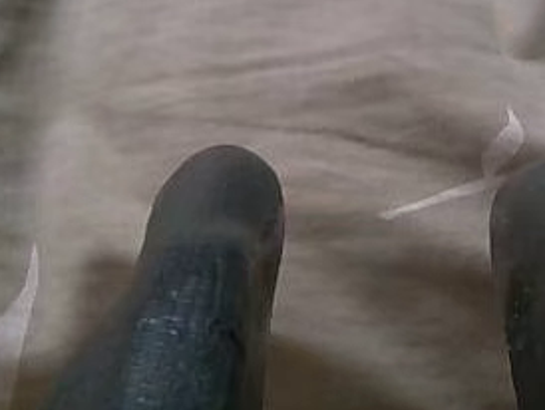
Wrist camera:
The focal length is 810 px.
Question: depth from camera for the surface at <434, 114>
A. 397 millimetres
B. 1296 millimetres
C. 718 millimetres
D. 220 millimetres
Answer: D

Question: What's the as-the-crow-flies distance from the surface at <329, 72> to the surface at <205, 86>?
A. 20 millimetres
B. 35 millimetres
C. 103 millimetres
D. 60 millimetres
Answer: B

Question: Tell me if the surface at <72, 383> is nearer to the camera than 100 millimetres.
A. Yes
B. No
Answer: A

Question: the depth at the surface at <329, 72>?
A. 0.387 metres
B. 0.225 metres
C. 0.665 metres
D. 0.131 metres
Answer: B

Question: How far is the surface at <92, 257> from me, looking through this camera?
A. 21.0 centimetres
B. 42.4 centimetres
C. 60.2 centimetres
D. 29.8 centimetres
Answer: A

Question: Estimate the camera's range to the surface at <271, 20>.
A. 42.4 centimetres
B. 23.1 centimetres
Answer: B

